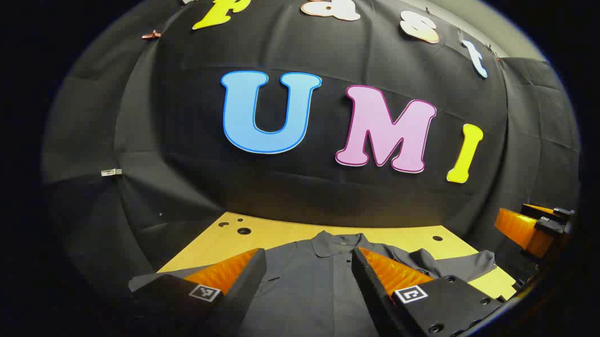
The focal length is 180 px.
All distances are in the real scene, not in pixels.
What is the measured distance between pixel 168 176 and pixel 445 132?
1142mm

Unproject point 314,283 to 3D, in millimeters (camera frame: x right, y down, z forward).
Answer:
(32, 330, 374)

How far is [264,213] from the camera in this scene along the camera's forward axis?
0.730m

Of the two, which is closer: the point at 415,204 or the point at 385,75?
the point at 385,75

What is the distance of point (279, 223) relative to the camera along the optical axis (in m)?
0.710

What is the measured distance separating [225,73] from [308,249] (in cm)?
73.8

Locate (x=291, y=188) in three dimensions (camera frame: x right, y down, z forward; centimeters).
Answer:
(-3.1, 8.4, 66.6)

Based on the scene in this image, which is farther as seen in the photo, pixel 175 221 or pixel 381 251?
pixel 175 221

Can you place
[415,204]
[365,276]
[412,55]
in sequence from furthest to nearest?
[415,204] → [412,55] → [365,276]

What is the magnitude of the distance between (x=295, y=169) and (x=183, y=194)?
0.516 m

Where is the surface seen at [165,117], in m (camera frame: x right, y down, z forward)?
(-0.559, -0.237, 0.572)

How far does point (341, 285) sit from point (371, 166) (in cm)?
44.8

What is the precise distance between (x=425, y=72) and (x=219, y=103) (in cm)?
76.9

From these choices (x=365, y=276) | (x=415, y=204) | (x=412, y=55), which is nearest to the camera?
(x=365, y=276)

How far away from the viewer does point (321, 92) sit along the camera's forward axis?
53.8 cm

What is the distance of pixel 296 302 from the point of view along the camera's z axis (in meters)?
0.305

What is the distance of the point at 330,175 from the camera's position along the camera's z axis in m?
0.632

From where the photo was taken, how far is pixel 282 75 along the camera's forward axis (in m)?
0.524

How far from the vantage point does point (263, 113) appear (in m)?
0.565

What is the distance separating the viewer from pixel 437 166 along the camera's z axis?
1.850 feet

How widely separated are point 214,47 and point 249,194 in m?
0.685

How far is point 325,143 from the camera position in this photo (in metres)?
0.590
